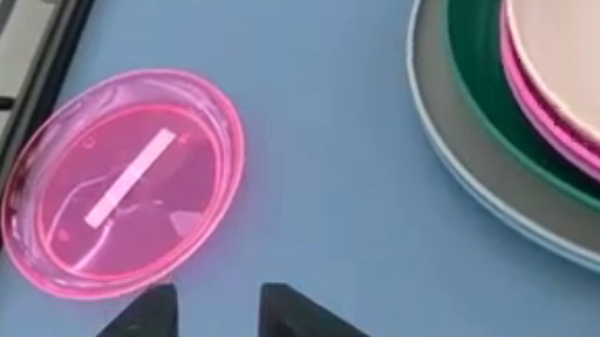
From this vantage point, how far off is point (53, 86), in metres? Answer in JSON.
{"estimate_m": 0.455}
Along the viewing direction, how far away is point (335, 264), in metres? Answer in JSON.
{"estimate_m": 0.330}
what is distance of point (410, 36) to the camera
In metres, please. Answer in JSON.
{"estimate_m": 0.370}
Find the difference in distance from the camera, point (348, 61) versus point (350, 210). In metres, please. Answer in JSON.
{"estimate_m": 0.056}
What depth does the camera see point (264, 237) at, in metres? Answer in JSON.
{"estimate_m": 0.350}
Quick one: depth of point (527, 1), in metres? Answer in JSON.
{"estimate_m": 0.329}
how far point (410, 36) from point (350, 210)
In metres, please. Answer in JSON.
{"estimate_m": 0.096}
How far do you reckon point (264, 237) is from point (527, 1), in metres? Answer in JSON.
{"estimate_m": 0.161}
